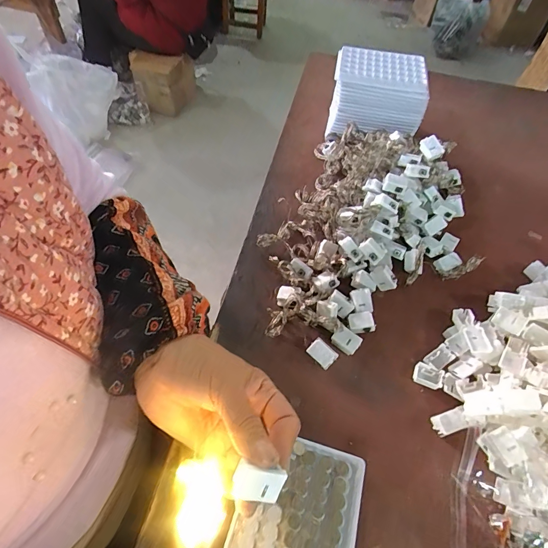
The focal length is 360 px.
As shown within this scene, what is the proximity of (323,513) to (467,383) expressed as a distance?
0.18m

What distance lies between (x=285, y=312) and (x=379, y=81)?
35.7cm

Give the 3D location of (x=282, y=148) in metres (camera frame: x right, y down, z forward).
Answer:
(0.015, -0.209, 0.598)

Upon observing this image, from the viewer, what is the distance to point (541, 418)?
0.992ft

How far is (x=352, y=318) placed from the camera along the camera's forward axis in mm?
378

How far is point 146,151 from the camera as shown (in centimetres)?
156.7

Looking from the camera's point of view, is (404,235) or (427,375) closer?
(427,375)

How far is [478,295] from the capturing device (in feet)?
1.38

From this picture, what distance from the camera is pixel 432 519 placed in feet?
0.97

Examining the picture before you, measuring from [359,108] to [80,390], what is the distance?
49.5 cm

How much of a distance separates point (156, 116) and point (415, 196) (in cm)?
167.4

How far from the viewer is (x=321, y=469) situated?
29.9 centimetres

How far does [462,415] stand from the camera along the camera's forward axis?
1.097 feet

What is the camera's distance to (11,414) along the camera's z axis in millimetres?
206

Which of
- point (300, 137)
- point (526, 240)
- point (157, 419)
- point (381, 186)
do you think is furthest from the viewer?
point (300, 137)

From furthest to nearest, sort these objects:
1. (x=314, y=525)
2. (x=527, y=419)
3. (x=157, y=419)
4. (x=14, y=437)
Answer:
(x=527, y=419)
(x=314, y=525)
(x=157, y=419)
(x=14, y=437)

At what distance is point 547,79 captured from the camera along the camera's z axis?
45.64 inches

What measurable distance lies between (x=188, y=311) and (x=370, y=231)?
0.23 m

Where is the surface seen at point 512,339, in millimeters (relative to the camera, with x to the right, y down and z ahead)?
(241, 66, 363)

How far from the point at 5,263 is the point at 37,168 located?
0.06 metres

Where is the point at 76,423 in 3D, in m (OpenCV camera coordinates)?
(-0.142, 0.107, 0.257)

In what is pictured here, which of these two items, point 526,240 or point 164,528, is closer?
point 164,528

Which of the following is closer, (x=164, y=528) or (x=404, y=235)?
(x=164, y=528)
